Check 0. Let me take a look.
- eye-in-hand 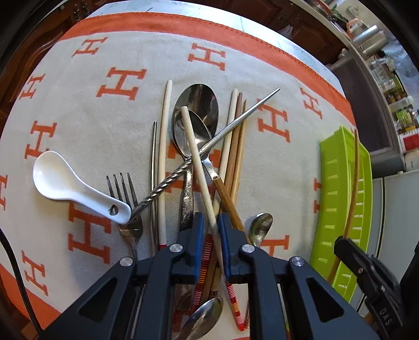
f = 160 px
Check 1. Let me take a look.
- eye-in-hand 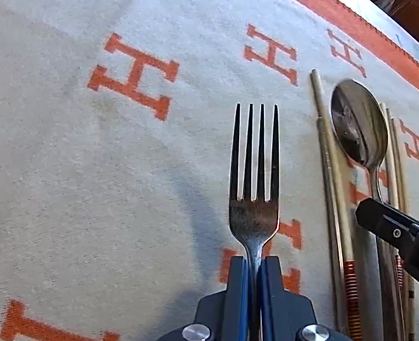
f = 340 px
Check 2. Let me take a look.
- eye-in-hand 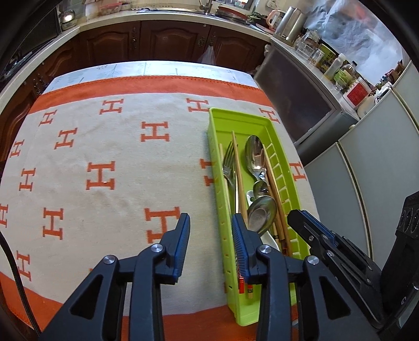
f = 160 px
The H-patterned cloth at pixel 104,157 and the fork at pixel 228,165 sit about 7.4 in from each other.
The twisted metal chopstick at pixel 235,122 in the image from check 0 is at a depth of 5.7 in.
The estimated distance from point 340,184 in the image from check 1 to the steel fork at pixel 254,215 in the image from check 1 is 3.7 in.
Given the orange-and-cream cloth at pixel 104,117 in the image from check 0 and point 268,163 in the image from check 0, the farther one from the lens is point 268,163 in the image from check 0.
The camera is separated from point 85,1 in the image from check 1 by 7.4 in.
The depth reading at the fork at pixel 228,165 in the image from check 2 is 9.2 in.
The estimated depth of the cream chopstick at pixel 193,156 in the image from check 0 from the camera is 4.7 in.
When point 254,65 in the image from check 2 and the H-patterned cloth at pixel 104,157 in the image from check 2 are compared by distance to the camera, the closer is the H-patterned cloth at pixel 104,157 in the image from check 2.
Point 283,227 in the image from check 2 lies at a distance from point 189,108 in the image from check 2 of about 10.5 in.
